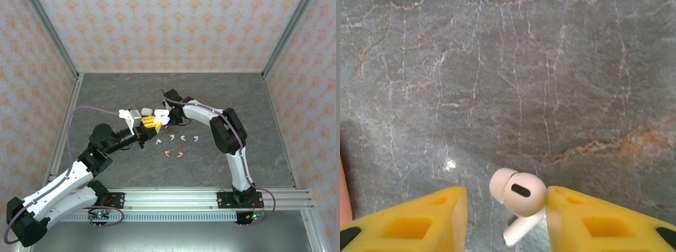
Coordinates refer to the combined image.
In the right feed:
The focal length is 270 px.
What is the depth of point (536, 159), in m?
0.102
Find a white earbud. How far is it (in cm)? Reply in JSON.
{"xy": [518, 193], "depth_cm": 9.3}
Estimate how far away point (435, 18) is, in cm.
10.9
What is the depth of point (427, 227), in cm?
6.9
